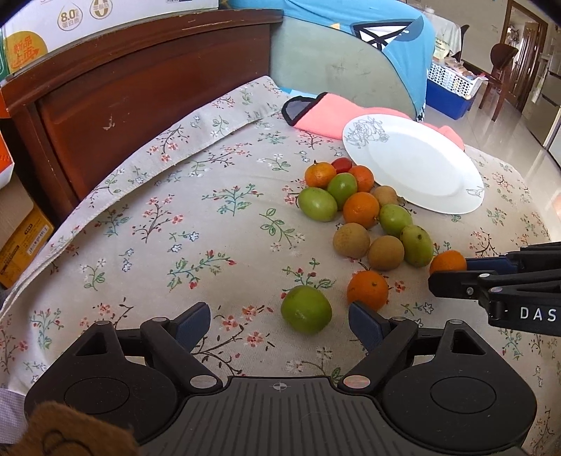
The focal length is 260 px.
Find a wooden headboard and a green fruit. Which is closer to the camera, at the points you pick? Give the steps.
Wooden headboard: pixel (133, 79), depth ≈ 20.4 cm
Green fruit: pixel (304, 309), depth ≈ 15.4 cm
Compare the depths: 15.4 < 20.4
Closer to the camera: green fruit
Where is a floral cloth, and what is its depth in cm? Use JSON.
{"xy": [199, 217], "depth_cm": 23.1}
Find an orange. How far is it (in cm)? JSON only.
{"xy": [367, 287], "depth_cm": 16.6}
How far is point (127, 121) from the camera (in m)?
0.225
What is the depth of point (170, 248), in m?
0.209
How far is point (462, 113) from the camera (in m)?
1.381
